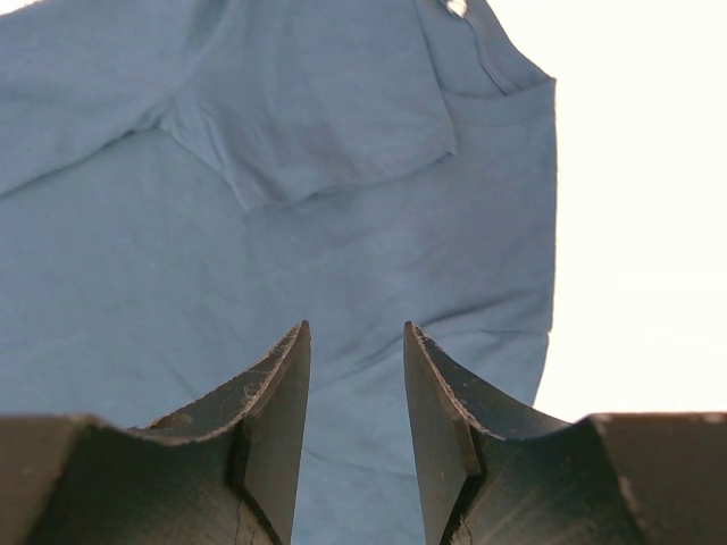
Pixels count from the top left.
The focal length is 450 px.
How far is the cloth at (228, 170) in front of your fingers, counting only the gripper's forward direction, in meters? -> roughly 0.182 meters
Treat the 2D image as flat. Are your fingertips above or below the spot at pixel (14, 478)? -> above
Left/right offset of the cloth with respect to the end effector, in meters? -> 0.092 meters to the left
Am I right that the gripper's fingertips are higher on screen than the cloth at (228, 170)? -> no
